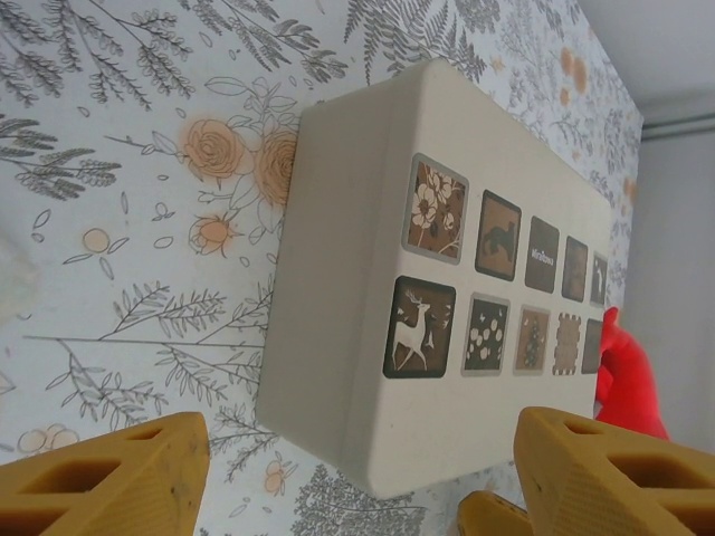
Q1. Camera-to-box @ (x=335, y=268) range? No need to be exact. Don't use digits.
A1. Nineteen centimetres.

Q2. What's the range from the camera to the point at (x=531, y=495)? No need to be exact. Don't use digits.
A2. Nine centimetres.

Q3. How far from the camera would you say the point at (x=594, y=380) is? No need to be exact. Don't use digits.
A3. Thirty-three centimetres.

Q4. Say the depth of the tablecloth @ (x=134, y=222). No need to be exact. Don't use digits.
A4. Eighteen centimetres.

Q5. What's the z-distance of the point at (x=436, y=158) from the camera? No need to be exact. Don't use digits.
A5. Eighteen centimetres.

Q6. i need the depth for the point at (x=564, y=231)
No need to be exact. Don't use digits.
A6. Twenty-seven centimetres.

